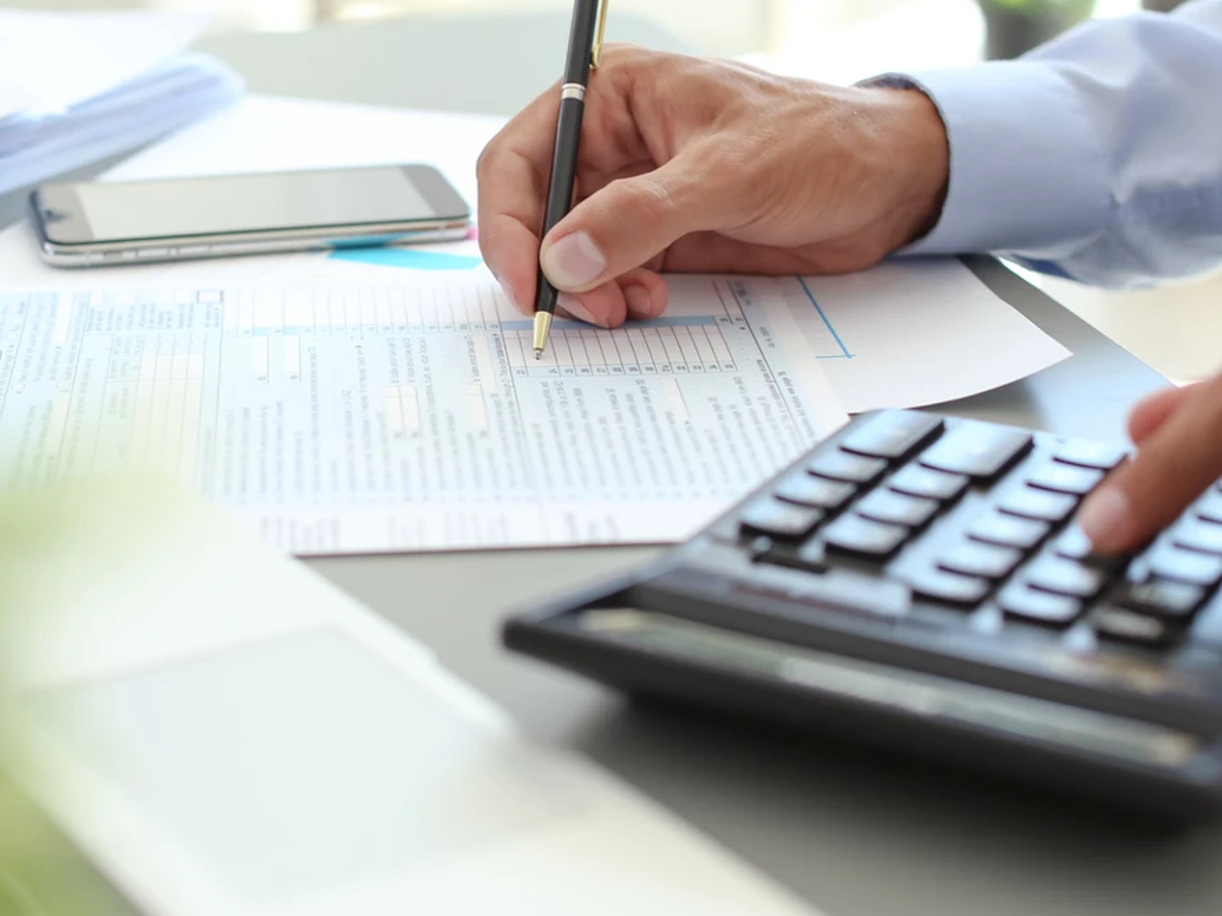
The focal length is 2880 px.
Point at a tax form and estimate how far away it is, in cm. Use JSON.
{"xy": [305, 410], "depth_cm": 76.7}
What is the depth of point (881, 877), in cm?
59.3
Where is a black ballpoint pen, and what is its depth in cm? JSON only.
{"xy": [571, 104], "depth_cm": 87.2}
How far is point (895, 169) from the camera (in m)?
0.876
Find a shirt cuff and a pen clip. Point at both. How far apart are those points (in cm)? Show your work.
Shirt cuff: at (1013, 161), depth: about 89.8 cm
Pen clip: at (600, 9), depth: about 91.2 cm
Gap in the image plane: about 13.7 cm
Depth gap = 91.2 - 89.8 = 1.4 cm
Straight-line distance = sqrt(gap in the image plane^2 + depth gap^2) = sqrt(13.7^2 + 1.4^2) = 13.8 cm
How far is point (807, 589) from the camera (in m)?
0.635
